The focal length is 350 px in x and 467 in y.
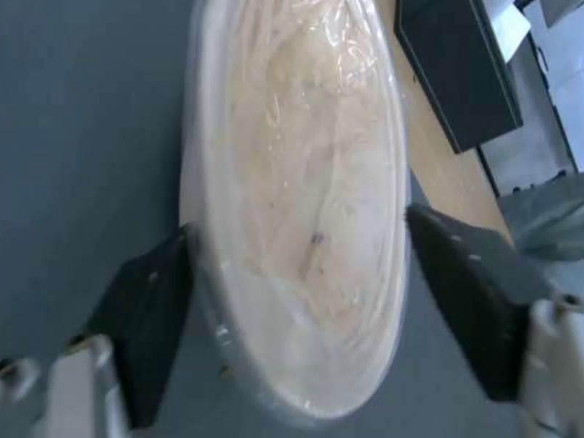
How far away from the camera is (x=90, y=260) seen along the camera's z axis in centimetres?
12.3

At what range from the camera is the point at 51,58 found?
12.6cm

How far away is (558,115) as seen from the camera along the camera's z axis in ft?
8.009

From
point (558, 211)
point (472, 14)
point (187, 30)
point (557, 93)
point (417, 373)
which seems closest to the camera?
point (187, 30)

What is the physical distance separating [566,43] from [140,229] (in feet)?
9.121

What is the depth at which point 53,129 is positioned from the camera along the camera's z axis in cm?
12.2

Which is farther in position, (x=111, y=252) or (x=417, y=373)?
(x=417, y=373)

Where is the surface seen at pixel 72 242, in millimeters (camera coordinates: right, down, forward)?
(-77, 6, 120)

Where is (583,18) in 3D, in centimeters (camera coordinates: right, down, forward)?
(167.0, -86.5, 208.9)

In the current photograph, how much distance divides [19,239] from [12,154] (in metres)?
0.022

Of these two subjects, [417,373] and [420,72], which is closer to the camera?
[417,373]

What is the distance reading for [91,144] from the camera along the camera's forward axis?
5.16 inches

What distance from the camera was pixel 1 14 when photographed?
0.381ft

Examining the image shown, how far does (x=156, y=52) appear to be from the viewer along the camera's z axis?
0.164m

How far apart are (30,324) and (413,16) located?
0.463 metres

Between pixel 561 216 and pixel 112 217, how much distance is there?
4.115 feet

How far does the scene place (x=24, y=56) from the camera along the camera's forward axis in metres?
0.119
